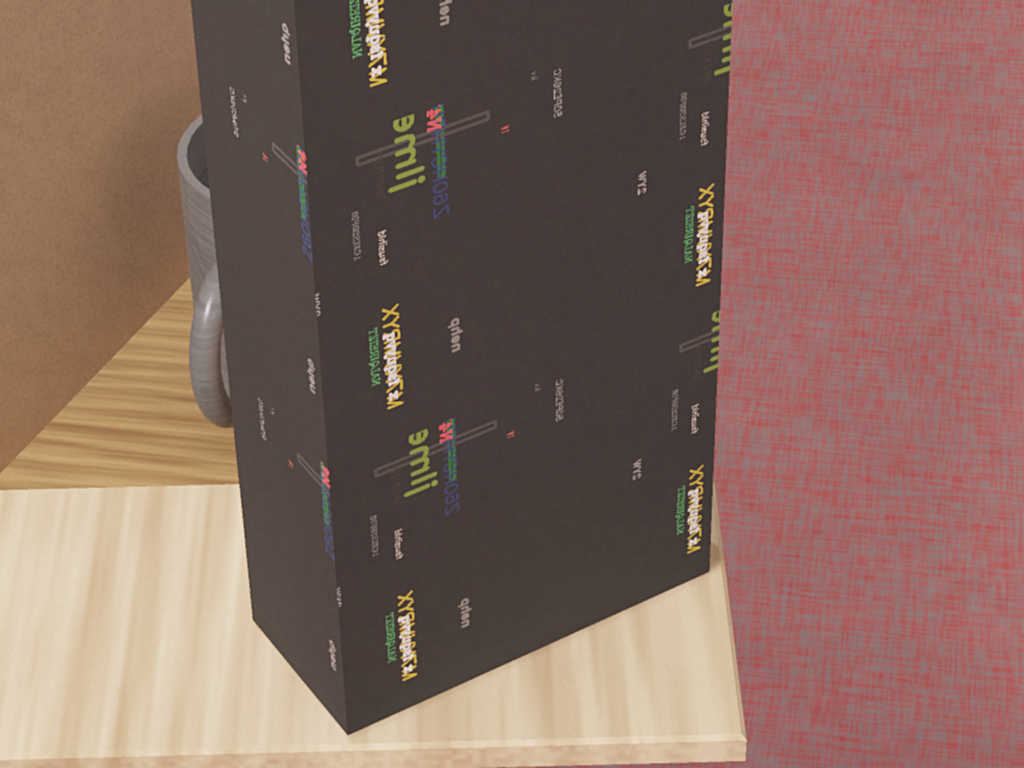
### what is distance between the spot at pixel 987,53 and the spot at pixel 719,159
Measure in m. Just the number.
1.993

### Say the depth of the spot at pixel 719,159. Measure in m. Just the number.
0.537

### What's the front-to-back distance from the spot at pixel 97,381 to the spot at pixel 987,53, relative to the camera in m? Just the number.
1.544

### Distance between the spot at pixel 97,381 and the spot at pixel 227,310 please
Measure in m. Just the number.
0.401

### Which one is less deep in the scene, the spot at pixel 735,158 or the spot at pixel 526,623?
spot at pixel 526,623

### How far off is the spot at pixel 842,275 from whoever took this picture in m? Just the number.
2.211

